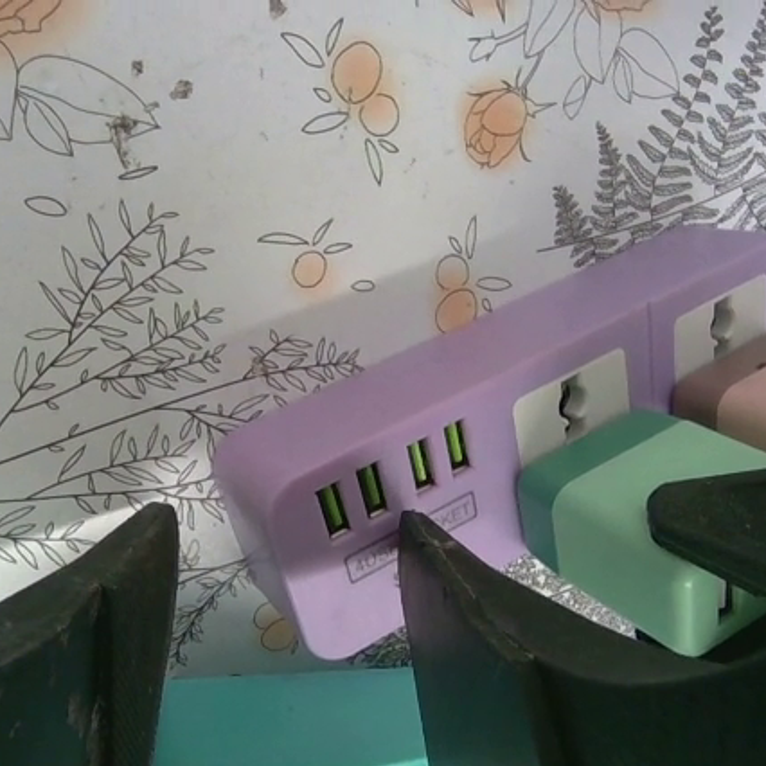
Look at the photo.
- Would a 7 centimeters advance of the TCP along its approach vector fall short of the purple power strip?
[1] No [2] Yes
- 1
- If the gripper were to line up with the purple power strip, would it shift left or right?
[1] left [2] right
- 2
